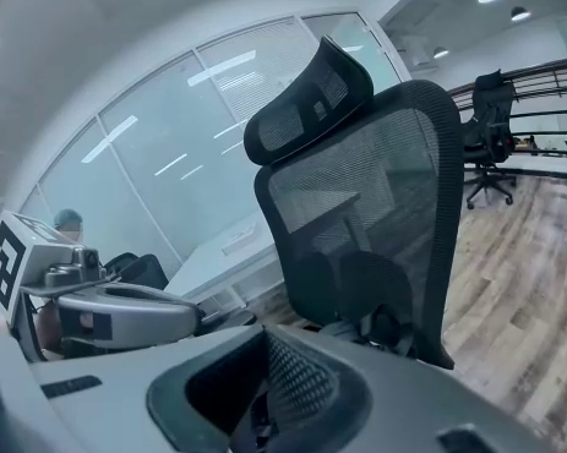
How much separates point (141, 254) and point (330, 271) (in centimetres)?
176.3

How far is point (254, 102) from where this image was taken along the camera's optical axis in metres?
1.44

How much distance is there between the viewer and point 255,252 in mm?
665

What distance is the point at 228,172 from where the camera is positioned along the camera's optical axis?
1.51 meters

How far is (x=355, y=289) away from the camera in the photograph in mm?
385

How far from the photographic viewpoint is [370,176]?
0.31m

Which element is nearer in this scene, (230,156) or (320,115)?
(320,115)

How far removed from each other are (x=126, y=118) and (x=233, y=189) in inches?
47.50

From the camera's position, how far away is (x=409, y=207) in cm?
26.7

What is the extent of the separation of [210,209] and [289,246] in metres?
1.21

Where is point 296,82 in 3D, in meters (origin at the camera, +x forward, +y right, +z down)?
(0.359, 0.036, -0.321)

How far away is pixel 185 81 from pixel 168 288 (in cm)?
168.9

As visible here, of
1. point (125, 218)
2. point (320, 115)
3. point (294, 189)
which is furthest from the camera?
point (125, 218)

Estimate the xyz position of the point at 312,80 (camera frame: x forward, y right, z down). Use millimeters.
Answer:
(305, 61, -279)

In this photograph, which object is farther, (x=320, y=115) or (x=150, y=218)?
(x=150, y=218)

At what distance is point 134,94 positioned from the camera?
1.16 meters

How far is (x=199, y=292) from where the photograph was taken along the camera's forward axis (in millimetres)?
646

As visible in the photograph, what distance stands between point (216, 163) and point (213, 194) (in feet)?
0.86

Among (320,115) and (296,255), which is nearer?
(320,115)

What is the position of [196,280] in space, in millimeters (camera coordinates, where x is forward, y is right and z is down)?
(701, -362, 228)

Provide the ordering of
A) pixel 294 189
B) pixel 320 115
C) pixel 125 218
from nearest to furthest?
1. pixel 320 115
2. pixel 294 189
3. pixel 125 218

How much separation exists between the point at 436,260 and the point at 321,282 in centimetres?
27.5

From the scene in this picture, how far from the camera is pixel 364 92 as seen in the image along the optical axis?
23.4 cm
